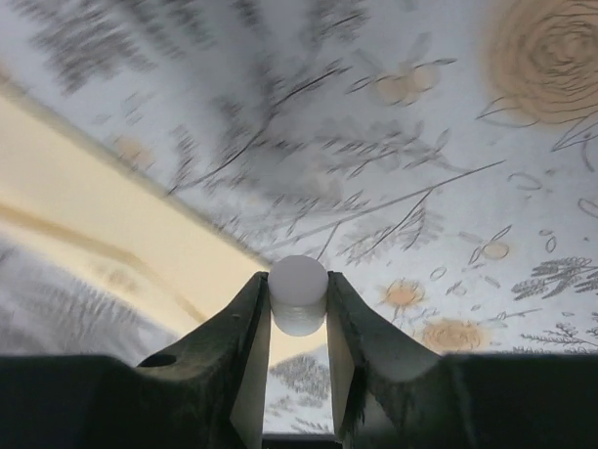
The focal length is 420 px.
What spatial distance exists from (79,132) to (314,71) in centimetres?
10.2

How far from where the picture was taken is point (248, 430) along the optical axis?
0.079 m

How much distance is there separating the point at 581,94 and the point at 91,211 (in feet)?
0.654

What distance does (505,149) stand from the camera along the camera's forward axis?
0.428 feet

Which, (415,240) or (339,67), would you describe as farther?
(415,240)

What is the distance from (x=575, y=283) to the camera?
162mm

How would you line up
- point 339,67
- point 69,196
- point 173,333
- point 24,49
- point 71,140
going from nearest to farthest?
point 339,67 < point 24,49 < point 71,140 < point 69,196 < point 173,333

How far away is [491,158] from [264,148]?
7.7 cm

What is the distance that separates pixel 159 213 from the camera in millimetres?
191

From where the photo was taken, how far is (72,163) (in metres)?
0.183

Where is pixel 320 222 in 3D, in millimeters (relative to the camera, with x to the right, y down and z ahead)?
(9, -1, 173)

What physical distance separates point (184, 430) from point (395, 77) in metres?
0.109

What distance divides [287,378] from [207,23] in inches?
8.96

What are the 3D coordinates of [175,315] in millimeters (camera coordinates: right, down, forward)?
(-74, 55, 253)

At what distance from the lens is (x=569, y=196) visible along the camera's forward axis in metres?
0.136

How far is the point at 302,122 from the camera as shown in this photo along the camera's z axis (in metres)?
0.142

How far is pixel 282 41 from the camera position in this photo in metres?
0.124

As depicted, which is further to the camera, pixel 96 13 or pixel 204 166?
pixel 204 166

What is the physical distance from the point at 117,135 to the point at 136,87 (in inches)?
1.05

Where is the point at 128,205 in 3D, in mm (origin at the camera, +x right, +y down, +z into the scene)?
(-78, -8, 192)

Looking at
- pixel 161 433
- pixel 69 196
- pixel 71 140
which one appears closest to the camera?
pixel 161 433

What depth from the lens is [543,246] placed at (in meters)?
0.153

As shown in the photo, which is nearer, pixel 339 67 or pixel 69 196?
pixel 339 67
